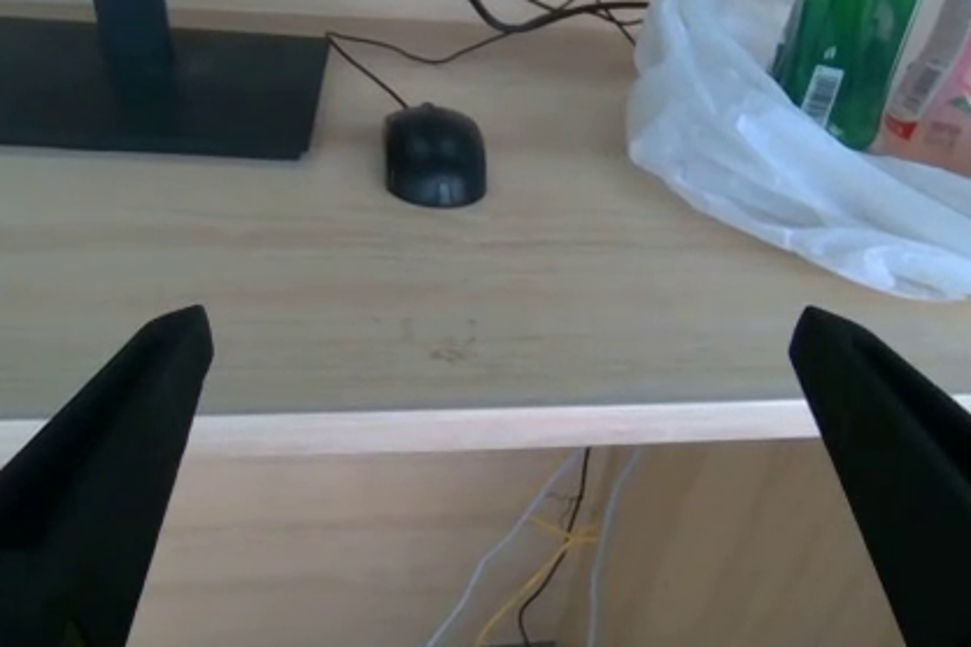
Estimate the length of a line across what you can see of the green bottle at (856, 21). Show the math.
Real span ≈ 5.7 cm
Edges: (797, 0), (905, 39)
Span in the image = √((905 - 797)² + (39 - 0)²) = 115 px
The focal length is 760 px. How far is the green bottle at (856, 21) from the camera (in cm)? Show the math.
Distance from the camera = focal length × real span / span in the image = 760 × 5.7 / 115 = 37.7 cm
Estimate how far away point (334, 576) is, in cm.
103.5
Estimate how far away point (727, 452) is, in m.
0.69
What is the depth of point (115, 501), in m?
0.09
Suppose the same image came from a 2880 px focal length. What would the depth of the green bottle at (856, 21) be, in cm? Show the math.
Distance from the camera = focal length × real span / span in the image = 2880 × 5.7 / 115 = 142.7 cm
